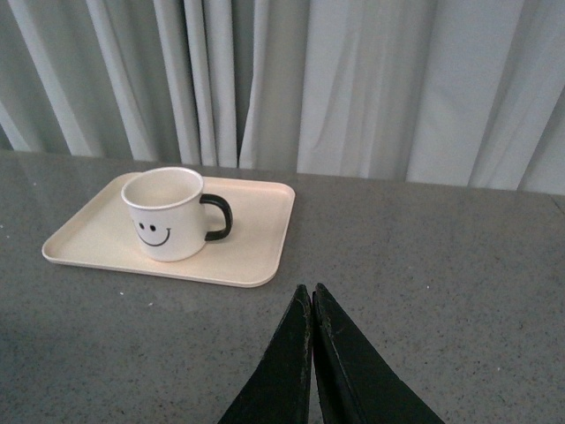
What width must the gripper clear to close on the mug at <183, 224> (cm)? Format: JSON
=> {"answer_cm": 9.9}
